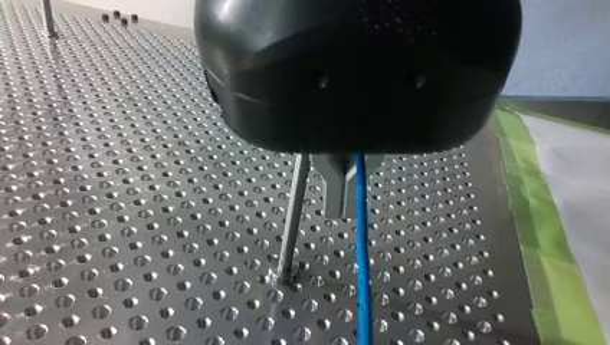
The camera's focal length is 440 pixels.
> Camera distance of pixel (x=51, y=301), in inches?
8.7 inches.
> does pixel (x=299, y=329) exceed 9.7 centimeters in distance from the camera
Yes.
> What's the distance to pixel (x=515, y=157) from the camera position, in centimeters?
46.5 centimeters.
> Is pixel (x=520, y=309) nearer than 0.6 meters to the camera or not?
Yes.
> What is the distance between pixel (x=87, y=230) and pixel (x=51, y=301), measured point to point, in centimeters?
5.6 centimeters.
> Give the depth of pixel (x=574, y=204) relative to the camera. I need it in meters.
0.405 meters.
